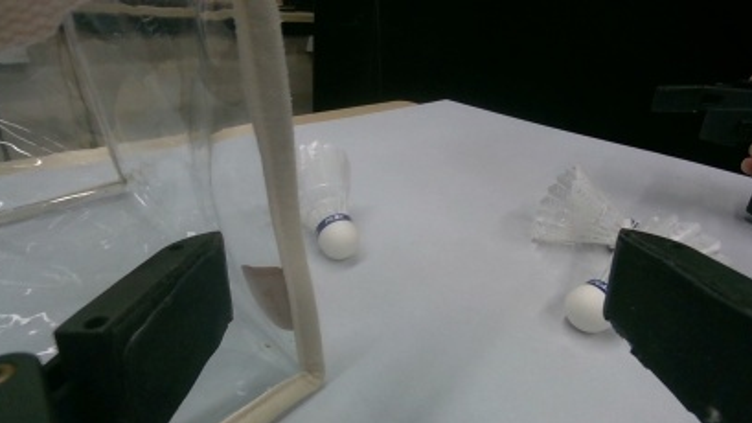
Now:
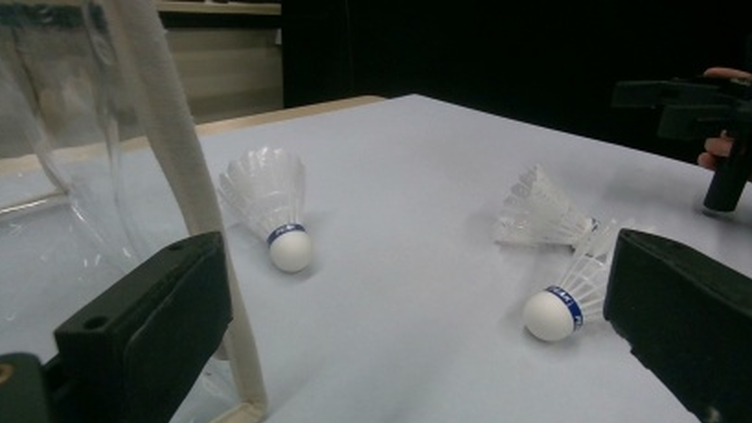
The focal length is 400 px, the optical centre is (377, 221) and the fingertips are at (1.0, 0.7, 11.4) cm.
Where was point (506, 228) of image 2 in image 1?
[543, 227]
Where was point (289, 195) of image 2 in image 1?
[336, 187]
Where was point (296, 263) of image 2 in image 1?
[343, 252]
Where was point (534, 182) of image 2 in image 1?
[573, 181]
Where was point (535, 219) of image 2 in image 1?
[574, 218]
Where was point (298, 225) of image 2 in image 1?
[346, 215]
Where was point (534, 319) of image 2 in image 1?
[574, 311]
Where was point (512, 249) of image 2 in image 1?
[549, 247]
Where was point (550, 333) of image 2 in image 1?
[591, 325]
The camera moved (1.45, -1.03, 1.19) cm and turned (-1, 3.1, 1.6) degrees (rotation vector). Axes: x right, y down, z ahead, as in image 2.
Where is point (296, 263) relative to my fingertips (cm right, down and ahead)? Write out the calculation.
Match in image 1: (343, 252)
Lens distortion: small
Without the rotation = (343, 252) rotated by (1, -3.1, -1.6) degrees = (322, 246)
Disparity in x = 322 - 296 = 26 px
Pixels from centre = 322 - 377 = -55 px
Depth = (focal length * move right - pixels from centre * move ahead) / disparity = (400 * 1.45 - (-55) * 1.19) / 26 = (580 - (-65.45)) / 26 = 645.45 / 26 = 24.8 cm
Right of the camera = (x - centre x) * depth / focal length = (296 - 377) * 24.8 / 400 = -5.0 cm
Down from the camera = (y - centre y) * depth / focal length = (263 - 221) * 24.8 / 400 = 2.6 cm
Offset = (right, down, depth) - fingertips = (-5.0, 2.6, 24.8) - (1.0, 0.7, 11.4) = (-6.0, 1.9, 13.4) cm
Between the fingers? no
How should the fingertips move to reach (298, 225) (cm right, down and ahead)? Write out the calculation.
Match in image 1: (346, 215)
Lens distortion: small
Without the rotation = (346, 215) rotated by (1, -3.1, -1.6) degrees = (324, 209)
Disparity in x = 324 - 298 = 26 px
Pixels from centre = 324 - 377 = -53 px
Depth = (focal length * move right - pixels from centre * move ahead) / disparity = (400 * 1.45 - (-53) * 1.19) / 26 = (580 - (-63.07)) / 26 = 643.07 / 26 = 24.7 cm
Right of the camera = (x - centre x) * depth / focal length = (298 - 377) * 24.7 / 400 = -4.9 cm
Down from the camera = (y - centre y) * depth / focal length = (225 - 221) * 24.7 / 400 = 0.2 cm
Offset = (right, down, depth) - fingertips = (-4.9, 0.2, 24.7) - (1.0, 0.7, 11.4) = (-5.9, -0.5, 13.3) cm
Between the fingers? no
